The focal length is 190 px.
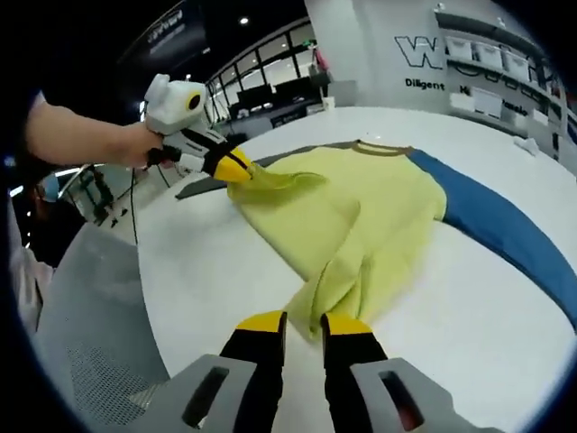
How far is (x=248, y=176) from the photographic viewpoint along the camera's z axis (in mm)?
234

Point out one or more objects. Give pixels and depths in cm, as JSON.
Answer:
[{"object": "garment", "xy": [361, 207], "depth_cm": 21.8}]

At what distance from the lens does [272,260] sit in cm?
19.5

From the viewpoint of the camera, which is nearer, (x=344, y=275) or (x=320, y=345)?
(x=320, y=345)

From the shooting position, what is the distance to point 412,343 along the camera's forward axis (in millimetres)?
99

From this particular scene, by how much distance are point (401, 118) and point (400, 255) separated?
0.676 metres

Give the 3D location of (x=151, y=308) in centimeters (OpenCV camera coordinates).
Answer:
(-19.2, 10.6, 17.5)

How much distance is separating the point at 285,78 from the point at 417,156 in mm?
4239

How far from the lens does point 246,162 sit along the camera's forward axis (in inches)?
9.81

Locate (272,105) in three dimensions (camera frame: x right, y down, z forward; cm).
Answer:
(-39.0, -177.9, 239.7)

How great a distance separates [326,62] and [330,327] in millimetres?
2932

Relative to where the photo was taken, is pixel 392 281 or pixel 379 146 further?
pixel 379 146

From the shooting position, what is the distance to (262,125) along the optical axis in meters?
2.115

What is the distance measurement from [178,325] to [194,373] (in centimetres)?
14.9

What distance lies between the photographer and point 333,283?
0.141 m

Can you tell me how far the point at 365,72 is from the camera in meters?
1.725

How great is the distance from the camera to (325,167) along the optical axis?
0.320m

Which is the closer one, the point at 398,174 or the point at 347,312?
the point at 347,312
